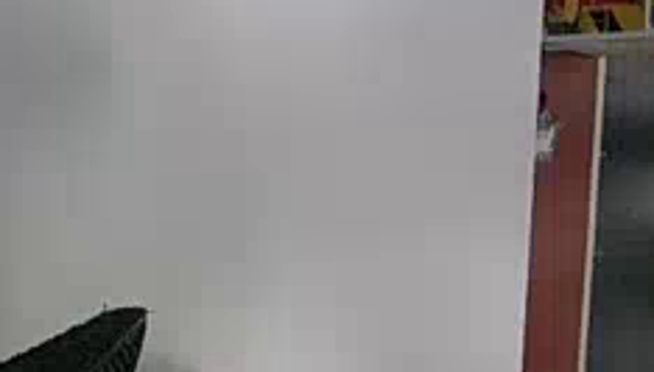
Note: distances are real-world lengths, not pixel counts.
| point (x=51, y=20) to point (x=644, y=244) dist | 428.1 cm |
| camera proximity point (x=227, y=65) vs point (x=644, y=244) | point (x=227, y=65) |
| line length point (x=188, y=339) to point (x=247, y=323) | 3.6 cm |
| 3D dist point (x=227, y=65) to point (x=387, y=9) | 13.0 cm |
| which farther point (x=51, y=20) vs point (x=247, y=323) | point (x=247, y=323) |
